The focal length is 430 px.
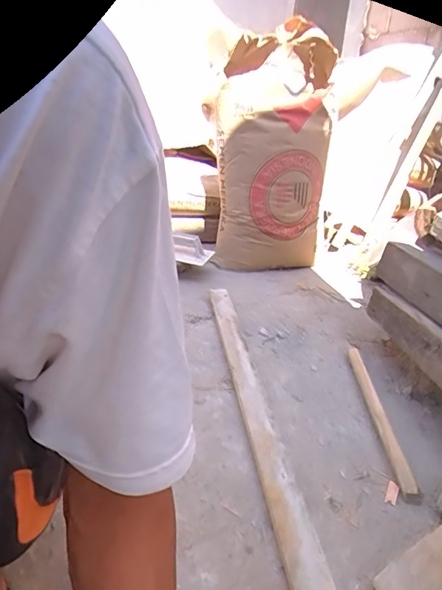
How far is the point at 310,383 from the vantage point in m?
0.85

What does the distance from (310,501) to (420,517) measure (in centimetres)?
15.3

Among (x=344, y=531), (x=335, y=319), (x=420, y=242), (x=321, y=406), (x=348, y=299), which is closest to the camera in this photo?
(x=344, y=531)

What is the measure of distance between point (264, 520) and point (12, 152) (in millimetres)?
572

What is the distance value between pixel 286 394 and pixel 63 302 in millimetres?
669

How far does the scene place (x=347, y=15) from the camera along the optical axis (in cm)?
174.6

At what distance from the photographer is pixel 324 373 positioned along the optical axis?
0.87 metres

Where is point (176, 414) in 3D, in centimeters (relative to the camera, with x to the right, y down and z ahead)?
(-2.9, 7.8, 28.2)

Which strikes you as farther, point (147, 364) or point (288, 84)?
point (288, 84)

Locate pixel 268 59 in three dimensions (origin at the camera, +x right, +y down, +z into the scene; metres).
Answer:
(0.122, -0.602, 1.111)

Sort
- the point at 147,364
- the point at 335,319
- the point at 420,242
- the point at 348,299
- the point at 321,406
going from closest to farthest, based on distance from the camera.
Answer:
the point at 147,364
the point at 321,406
the point at 420,242
the point at 335,319
the point at 348,299

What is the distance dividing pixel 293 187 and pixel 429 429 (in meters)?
0.64

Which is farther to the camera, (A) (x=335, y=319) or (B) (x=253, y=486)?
(A) (x=335, y=319)

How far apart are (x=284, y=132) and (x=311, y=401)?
2.065 feet

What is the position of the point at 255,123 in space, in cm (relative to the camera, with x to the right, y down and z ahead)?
(8.2, -40.8, 103.3)

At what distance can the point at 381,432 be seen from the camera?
2.361 ft

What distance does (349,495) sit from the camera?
0.64 m

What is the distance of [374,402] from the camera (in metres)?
0.78

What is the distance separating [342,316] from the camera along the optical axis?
1071mm

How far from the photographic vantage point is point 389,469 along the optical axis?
2.216 ft

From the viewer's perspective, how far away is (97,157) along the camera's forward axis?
0.18m

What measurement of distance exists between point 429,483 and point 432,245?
1.495 ft

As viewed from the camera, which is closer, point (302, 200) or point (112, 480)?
point (112, 480)
